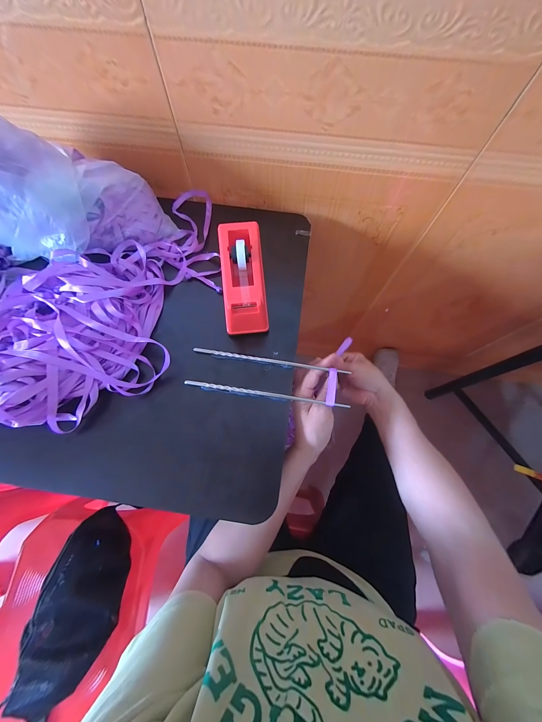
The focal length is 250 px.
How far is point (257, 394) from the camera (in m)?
0.33
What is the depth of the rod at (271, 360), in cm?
35.1
